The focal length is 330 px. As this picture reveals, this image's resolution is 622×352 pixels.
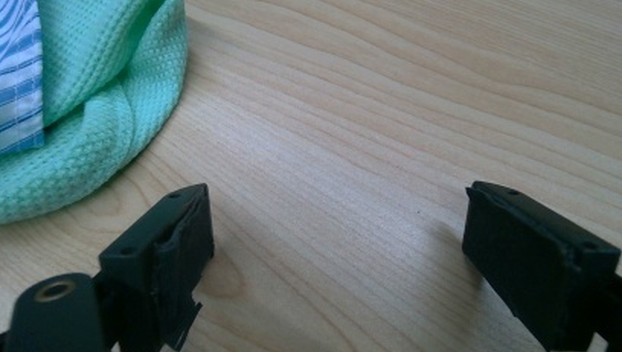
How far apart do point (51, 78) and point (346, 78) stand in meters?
0.11

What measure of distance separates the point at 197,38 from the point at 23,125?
0.247ft

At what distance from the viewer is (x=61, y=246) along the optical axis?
102mm

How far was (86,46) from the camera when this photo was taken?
0.11m

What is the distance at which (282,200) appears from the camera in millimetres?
110

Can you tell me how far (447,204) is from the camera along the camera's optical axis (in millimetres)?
109

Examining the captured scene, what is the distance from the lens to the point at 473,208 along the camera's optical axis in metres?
0.08

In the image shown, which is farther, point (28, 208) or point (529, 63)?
point (529, 63)

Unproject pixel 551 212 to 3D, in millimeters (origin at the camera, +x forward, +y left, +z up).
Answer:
(68, -49, -8)

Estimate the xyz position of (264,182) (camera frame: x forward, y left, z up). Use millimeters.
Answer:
(113, 16, -2)

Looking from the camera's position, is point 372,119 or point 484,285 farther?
point 372,119

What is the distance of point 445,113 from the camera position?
0.418ft

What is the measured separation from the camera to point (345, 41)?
0.15 meters

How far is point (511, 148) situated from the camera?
4.71 inches

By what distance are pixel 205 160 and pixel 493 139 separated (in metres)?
0.10

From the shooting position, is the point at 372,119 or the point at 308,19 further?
the point at 308,19

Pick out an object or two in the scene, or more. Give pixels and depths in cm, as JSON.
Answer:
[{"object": "blue-and-white striped cloth", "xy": [11, 64], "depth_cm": 11.1}, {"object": "mint-green waffle-weave towel", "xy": [102, 93], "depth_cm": 11.9}]

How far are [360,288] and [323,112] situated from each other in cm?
6.6
